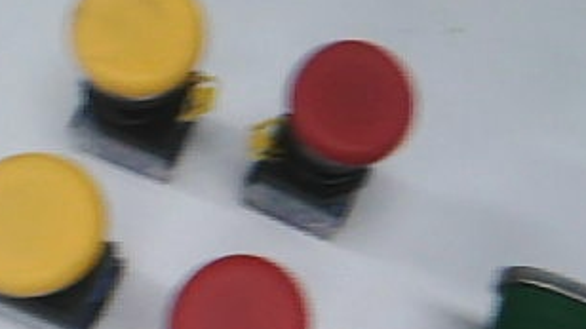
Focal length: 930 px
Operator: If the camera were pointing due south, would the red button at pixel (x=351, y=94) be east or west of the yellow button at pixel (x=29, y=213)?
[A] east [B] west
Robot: B
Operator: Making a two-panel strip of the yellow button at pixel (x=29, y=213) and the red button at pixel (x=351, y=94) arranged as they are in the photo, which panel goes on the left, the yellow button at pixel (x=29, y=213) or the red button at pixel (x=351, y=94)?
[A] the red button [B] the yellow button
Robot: B
